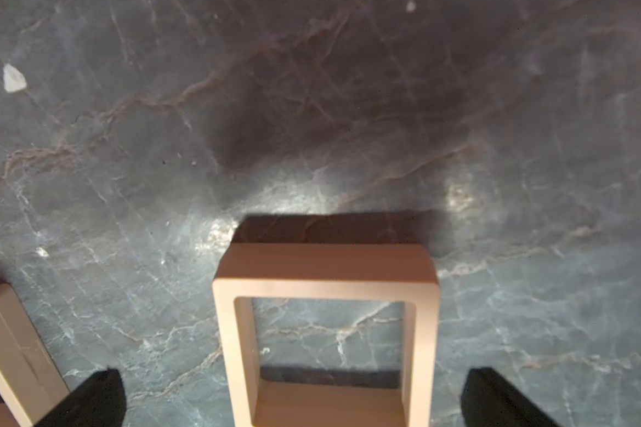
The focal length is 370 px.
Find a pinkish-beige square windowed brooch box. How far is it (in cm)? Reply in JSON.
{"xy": [291, 414], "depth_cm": 14.2}
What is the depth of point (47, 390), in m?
0.164
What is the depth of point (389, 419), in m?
0.137
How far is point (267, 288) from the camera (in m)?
0.116
